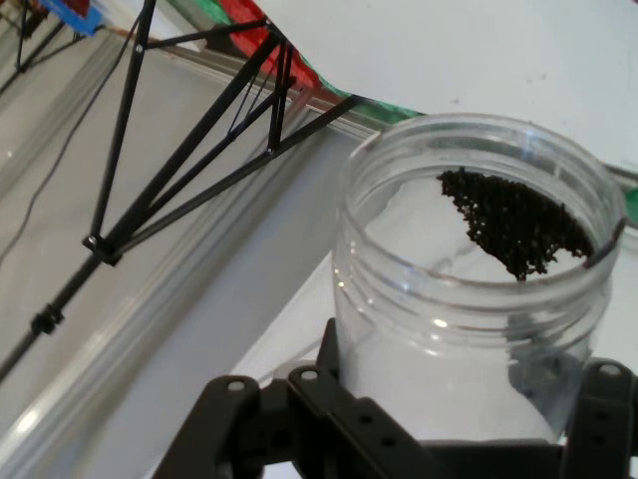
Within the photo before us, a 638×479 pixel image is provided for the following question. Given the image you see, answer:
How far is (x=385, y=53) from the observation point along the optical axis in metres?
0.608

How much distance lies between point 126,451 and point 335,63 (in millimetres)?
721

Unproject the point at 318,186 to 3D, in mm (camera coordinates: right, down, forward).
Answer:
(-1, -96, 1082)

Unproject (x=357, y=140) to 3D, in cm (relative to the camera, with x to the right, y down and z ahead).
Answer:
(6.8, -17.8, 108.0)

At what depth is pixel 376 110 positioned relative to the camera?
978mm

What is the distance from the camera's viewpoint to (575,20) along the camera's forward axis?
36.5 cm

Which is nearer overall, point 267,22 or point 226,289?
point 267,22

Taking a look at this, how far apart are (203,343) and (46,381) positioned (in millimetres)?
508

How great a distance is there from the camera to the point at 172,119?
1.748 meters

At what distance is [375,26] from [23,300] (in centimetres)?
149.3

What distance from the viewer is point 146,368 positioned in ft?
3.646

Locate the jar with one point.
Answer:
(469,299)

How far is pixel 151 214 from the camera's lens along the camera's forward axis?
94.6 cm

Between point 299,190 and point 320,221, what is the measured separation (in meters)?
0.114

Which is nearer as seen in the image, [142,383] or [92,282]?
[142,383]

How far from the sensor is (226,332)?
1017 mm

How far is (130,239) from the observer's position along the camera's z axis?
0.921 m

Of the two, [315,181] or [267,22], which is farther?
[315,181]
